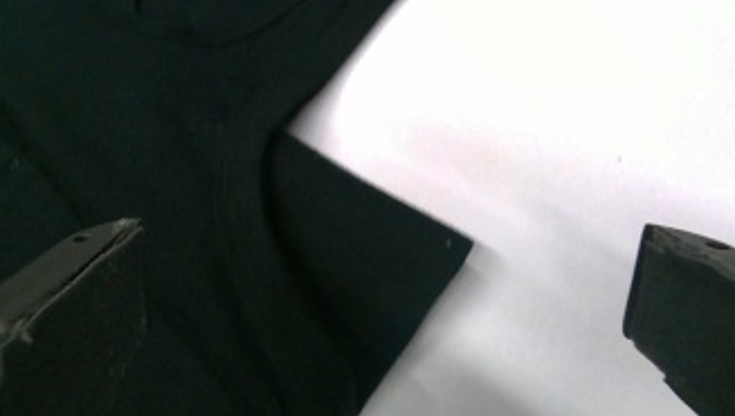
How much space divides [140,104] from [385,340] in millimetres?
155

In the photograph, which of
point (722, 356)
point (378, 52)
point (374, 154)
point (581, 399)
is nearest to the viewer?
point (722, 356)

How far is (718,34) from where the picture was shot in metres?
0.180

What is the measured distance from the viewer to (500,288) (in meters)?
0.150

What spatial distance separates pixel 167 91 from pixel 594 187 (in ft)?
0.588

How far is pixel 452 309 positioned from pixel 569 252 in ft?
0.129

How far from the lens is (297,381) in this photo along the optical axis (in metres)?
0.145

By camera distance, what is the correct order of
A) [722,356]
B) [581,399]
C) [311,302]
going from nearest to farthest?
[722,356], [581,399], [311,302]

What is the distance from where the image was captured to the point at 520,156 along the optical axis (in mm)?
171

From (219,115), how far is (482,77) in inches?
4.21

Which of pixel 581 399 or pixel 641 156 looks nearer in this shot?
pixel 581 399

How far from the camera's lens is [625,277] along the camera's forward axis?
5.71 inches

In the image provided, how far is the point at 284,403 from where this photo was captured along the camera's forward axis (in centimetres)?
14.2

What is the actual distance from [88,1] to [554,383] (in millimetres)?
297

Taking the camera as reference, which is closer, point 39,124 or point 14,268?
point 14,268

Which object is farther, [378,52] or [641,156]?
[378,52]

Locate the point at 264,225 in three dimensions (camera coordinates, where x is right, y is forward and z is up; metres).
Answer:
(-0.035, 0.164, -0.006)

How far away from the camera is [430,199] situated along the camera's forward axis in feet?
0.556

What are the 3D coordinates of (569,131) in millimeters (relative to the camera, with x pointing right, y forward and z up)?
(69, 172, 26)

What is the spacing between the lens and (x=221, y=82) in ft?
0.698

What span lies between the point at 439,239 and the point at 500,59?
0.082 meters

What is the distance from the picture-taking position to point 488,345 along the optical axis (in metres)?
0.143

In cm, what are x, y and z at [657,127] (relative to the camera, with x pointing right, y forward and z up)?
(9.5, 16.6, 2.7)
